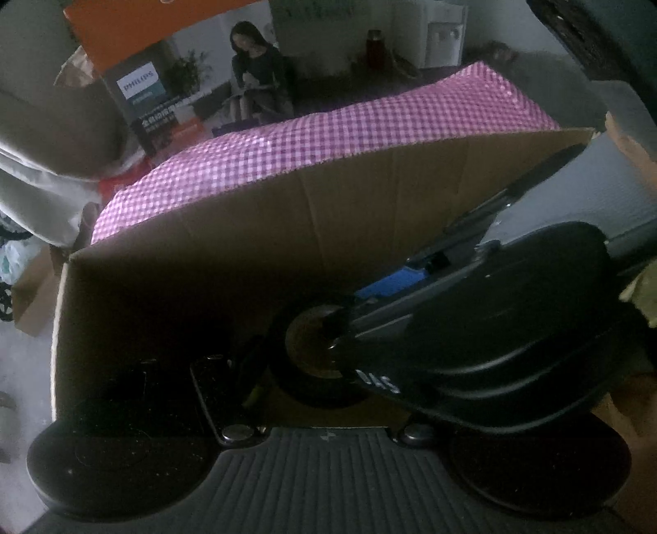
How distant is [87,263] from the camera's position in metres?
0.12

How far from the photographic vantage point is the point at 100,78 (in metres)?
0.45

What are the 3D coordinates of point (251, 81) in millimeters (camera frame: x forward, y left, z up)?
(666, 203, 487)

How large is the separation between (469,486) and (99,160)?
120.3 centimetres

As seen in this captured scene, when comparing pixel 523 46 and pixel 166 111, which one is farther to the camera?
pixel 523 46

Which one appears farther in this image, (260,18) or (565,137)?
(260,18)

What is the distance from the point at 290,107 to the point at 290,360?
82.0 centimetres

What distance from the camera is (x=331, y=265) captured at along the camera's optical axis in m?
0.18

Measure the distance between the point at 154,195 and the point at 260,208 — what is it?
211mm

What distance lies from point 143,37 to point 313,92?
81.1 centimetres

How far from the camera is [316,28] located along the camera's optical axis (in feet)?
3.43

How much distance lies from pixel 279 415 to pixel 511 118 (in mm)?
363

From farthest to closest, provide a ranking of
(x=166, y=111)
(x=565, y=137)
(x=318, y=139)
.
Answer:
(x=166, y=111) > (x=318, y=139) > (x=565, y=137)

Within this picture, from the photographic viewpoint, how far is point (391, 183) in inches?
5.34

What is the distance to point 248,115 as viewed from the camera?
746 mm

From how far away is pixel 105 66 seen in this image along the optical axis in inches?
16.81

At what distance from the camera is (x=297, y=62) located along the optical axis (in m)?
1.16

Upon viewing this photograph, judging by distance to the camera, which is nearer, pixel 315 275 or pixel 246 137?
pixel 315 275

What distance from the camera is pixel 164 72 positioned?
1.748ft

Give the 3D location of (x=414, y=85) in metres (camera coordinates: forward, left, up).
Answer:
(1.104, -0.357, 0.791)

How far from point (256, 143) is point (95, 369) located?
0.25m

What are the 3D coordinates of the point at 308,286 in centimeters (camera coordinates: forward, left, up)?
(19.4, 1.4, -1.0)

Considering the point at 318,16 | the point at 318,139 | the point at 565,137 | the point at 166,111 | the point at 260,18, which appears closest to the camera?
the point at 565,137
